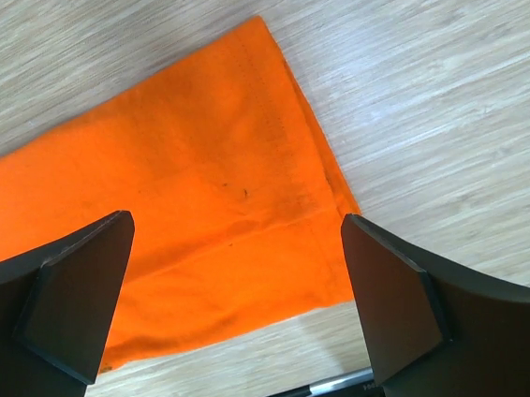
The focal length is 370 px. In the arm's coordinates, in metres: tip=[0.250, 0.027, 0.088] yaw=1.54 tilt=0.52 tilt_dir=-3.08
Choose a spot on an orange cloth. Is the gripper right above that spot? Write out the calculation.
Orange cloth: pixel (215, 154)
Going straight down, the gripper lands at: (243, 165)
Offset right in the picture ≈ -0.016 m
Offset up in the picture ≈ 0.007 m
Picture right, in the arm's axes = (cos(yaw), sin(yaw)) = (cos(1.54), sin(1.54)) = (0.031, 1.000)
Picture up, in the arm's axes = (-sin(yaw), cos(yaw)) = (-1.000, 0.031)
Move = offset right × picture right + offset up × picture up = -0.016 × (0.031, 1.000) + 0.007 × (-1.000, 0.031) = (-0.007, -0.016) m
Goal = tip + move = (0.250, 0.027) + (-0.007, -0.016) = (0.243, 0.011) m
Distance to move = √((-0.007)² + (-0.016)²) = 0.017 m
Lined up (within 0.02 m)? 0.017 < 0.02, so yes
